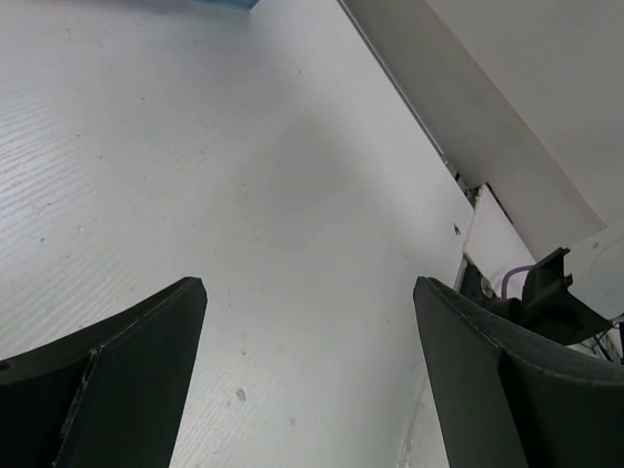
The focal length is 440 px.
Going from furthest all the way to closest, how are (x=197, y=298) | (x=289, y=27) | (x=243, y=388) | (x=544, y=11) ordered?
(x=544, y=11) > (x=289, y=27) > (x=243, y=388) > (x=197, y=298)

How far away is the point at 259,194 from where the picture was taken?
0.353m

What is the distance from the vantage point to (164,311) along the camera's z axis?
11.3cm

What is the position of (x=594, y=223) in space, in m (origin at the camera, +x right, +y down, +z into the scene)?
(0.450, -0.017, 0.673)

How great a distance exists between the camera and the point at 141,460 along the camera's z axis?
0.099m

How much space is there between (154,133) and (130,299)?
0.119 metres

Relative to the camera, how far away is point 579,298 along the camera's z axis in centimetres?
38.7

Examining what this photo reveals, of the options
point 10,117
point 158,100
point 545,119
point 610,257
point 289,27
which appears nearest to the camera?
point 10,117

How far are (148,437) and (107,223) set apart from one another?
18.5 cm

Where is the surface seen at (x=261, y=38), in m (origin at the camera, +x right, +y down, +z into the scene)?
(-0.049, -0.192, 0.427)

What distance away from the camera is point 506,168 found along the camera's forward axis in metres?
0.682

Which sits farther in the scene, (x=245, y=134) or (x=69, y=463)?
(x=245, y=134)

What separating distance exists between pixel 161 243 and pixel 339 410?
0.182 meters

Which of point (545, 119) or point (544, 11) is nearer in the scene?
point (544, 11)

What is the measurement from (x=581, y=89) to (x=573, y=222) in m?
0.218

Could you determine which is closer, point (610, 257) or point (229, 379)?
point (229, 379)

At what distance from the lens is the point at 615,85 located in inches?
21.86

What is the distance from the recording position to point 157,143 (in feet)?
0.991

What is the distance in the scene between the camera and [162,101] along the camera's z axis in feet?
1.042

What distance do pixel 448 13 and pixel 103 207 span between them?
538 mm

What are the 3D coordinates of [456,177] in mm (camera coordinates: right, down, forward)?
(237, -91, 704)

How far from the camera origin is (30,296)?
219 mm

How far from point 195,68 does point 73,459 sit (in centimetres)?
33.1
